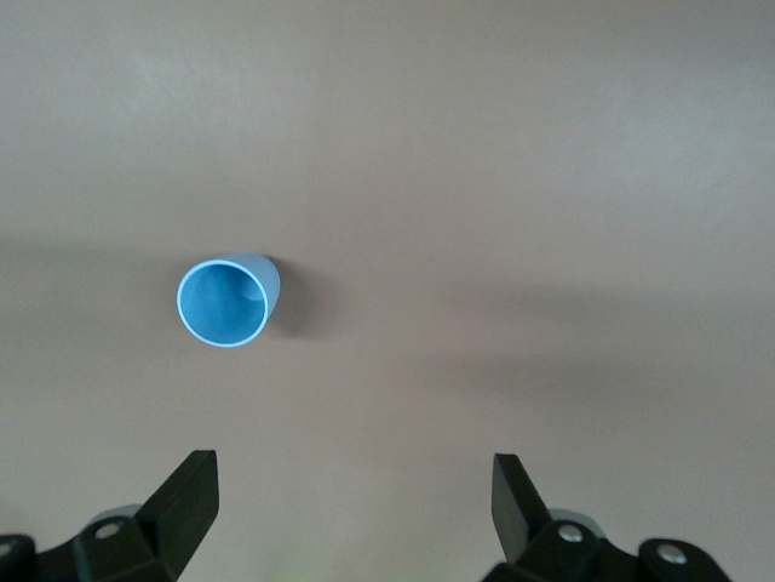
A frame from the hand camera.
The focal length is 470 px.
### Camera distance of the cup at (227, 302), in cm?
Around 49.1 centimeters

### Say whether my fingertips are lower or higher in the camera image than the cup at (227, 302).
Lower

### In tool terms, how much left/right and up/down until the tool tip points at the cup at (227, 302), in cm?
15.8 centimeters left; 1.2 centimeters up

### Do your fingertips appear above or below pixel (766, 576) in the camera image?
Above

